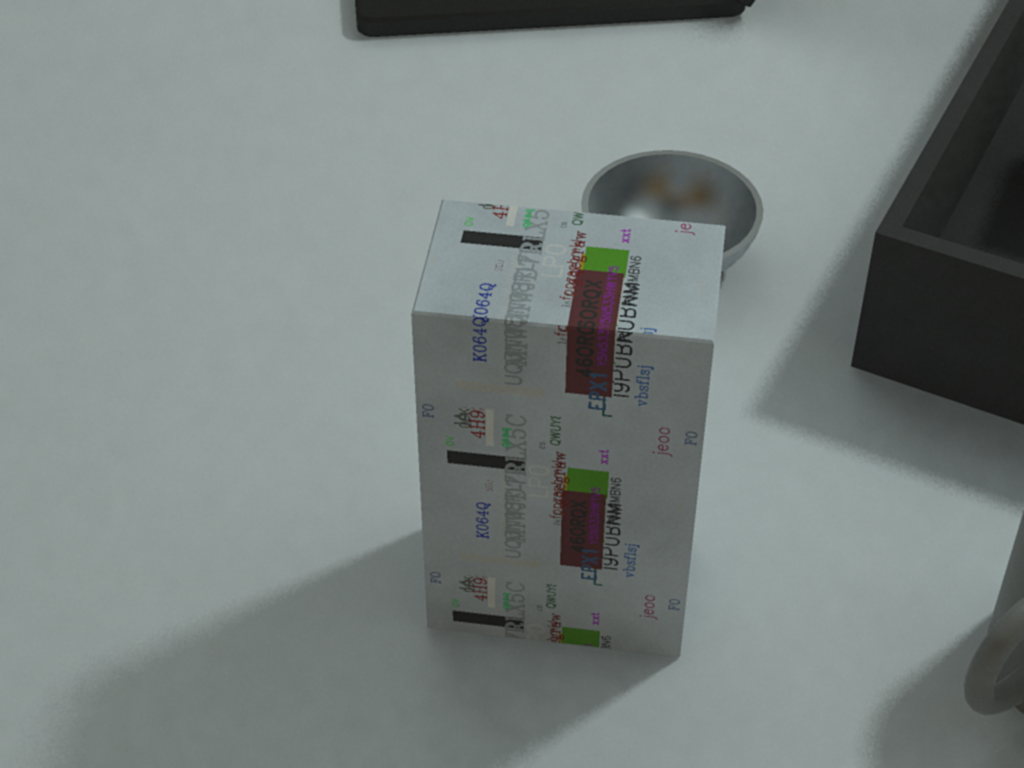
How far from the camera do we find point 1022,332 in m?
0.734

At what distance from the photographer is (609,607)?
664 millimetres

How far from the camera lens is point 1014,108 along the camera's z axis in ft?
3.000

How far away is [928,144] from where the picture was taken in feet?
2.547

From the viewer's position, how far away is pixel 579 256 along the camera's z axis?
0.594m

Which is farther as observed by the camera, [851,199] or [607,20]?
[607,20]

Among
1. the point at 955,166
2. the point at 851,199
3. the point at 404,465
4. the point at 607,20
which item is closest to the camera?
the point at 404,465

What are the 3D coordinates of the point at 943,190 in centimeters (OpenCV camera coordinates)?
(18.9, -8.5, 80.7)

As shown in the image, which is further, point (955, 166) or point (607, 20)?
point (607, 20)

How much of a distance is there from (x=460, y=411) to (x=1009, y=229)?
0.357m

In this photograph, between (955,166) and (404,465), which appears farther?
(955,166)

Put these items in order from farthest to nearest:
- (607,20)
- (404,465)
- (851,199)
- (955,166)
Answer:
(607,20)
(851,199)
(955,166)
(404,465)

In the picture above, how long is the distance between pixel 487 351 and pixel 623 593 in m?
0.123

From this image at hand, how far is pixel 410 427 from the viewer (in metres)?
0.763

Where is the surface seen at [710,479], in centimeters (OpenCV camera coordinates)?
(8.0, 3.9, 74.3)

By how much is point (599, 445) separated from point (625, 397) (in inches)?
0.97

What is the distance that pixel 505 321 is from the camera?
573 mm

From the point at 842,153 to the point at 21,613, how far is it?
1.462 ft

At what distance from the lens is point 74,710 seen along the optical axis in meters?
0.663

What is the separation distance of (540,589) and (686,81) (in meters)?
0.364

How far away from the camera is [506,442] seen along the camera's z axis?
61.1 cm

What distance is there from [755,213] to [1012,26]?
0.150 meters

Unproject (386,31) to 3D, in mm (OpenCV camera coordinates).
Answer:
(-65, -184, 959)
